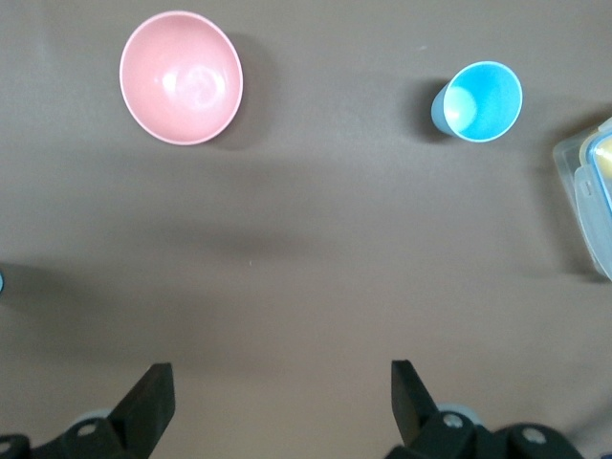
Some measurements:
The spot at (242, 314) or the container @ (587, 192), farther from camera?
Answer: the spot at (242, 314)
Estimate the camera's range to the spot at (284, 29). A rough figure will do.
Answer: around 42 centimeters
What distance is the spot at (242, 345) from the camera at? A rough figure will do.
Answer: around 52 centimeters
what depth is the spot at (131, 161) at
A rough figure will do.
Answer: around 47 centimeters
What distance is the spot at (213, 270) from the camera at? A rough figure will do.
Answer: around 50 centimeters
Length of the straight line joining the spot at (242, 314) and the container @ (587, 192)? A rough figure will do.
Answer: around 43 centimeters
